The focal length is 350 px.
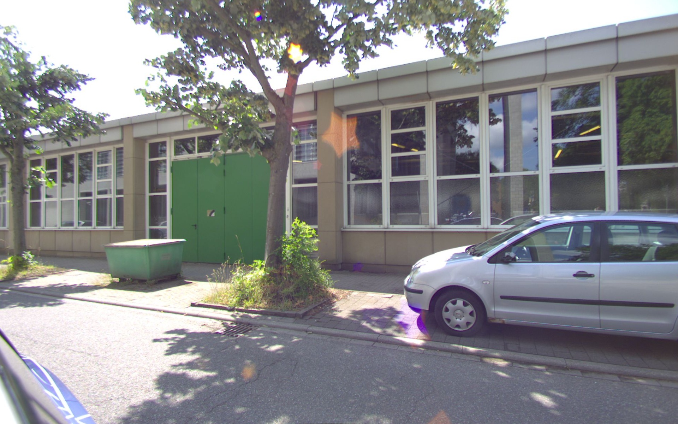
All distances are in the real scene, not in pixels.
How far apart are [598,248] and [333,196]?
606 cm

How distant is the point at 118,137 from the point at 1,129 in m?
3.17

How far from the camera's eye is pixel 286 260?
20.5 feet

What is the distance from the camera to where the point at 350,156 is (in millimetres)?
9771

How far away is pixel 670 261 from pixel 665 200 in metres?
7.03

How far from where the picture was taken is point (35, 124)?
8583 mm

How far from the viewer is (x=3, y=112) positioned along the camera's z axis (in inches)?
355

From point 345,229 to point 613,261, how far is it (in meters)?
6.28

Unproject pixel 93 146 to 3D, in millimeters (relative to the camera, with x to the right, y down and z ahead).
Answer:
(-9392, -2454, 13765)

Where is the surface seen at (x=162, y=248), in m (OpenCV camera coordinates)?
(-3.97, 0.86, 8.18)

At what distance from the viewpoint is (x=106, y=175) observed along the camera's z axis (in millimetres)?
15354

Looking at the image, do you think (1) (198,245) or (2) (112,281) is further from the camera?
(1) (198,245)

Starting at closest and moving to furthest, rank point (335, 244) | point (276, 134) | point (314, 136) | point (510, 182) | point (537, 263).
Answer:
point (537, 263)
point (276, 134)
point (510, 182)
point (335, 244)
point (314, 136)

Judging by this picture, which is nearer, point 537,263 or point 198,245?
point 537,263

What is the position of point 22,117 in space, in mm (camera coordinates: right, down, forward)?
(-8223, -2386, 9318)

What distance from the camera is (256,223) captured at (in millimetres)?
10588

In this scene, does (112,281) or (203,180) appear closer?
(112,281)

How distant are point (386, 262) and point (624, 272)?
18.1ft

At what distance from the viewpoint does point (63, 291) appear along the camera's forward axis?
24.7ft

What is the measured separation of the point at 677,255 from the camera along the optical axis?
13.1 ft

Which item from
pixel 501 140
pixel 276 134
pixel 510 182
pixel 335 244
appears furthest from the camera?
pixel 501 140

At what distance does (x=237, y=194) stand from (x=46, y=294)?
516 centimetres

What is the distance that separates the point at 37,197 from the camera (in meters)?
16.7
